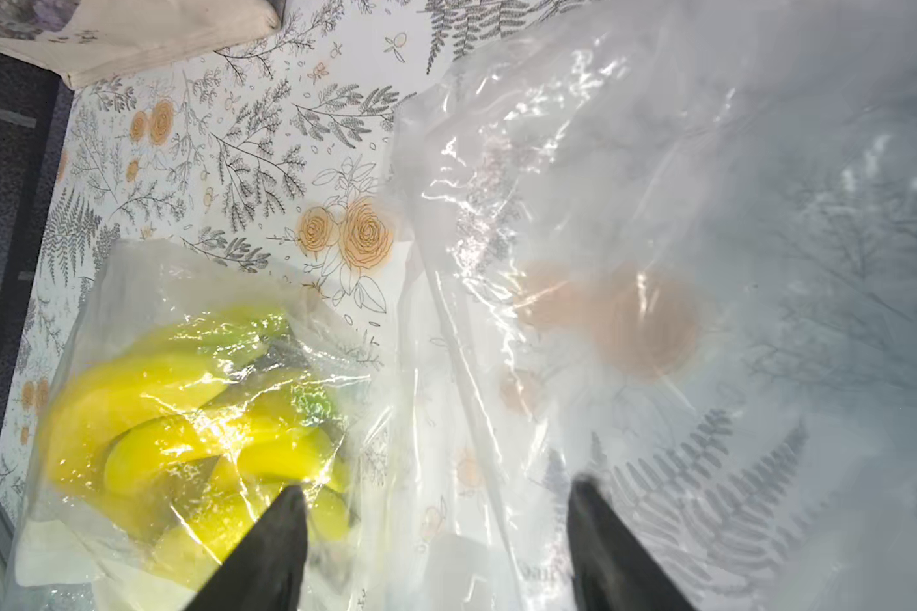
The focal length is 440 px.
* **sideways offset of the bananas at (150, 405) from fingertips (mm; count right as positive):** -132
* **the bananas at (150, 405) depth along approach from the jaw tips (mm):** 90
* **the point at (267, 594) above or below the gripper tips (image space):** below
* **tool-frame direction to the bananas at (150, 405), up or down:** down
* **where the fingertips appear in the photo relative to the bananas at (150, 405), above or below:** below
